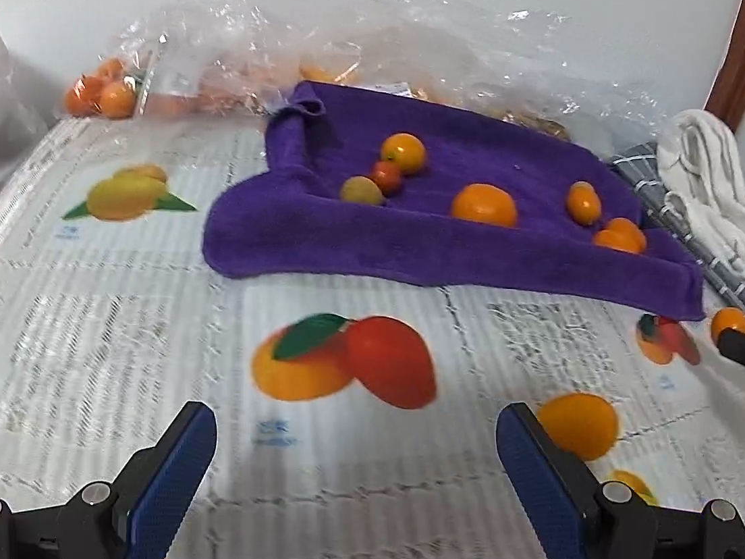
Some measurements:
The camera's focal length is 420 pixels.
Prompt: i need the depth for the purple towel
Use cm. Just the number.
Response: 19.9

